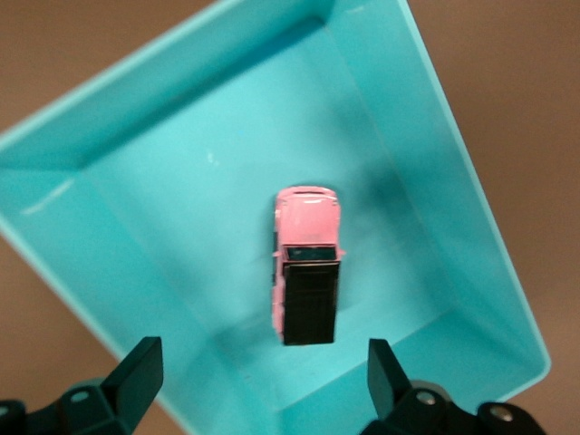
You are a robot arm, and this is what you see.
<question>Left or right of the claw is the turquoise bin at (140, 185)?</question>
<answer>left</answer>
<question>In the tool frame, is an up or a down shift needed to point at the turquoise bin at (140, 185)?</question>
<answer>up</answer>
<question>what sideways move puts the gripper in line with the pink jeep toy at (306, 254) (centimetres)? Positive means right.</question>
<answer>2.3</answer>
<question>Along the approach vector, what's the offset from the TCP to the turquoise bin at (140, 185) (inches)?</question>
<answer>4.9</answer>
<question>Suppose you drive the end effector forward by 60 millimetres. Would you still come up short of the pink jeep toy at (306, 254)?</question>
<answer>Yes.</answer>
